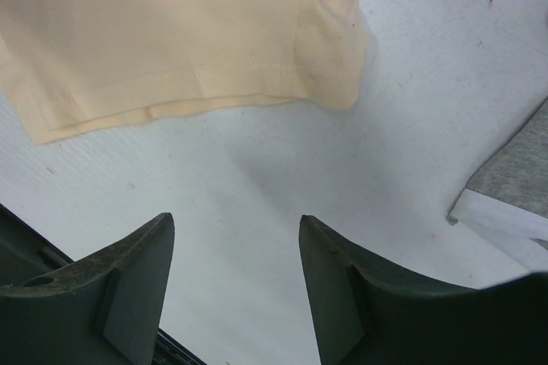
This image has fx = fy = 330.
1. Is a right pan the correct fix for the grey garment near (520, 178) being off-centre?
yes
2. If you covered the right half of this photo with your hand, would most of the cream fabric near (110, 62) still be visible?
yes
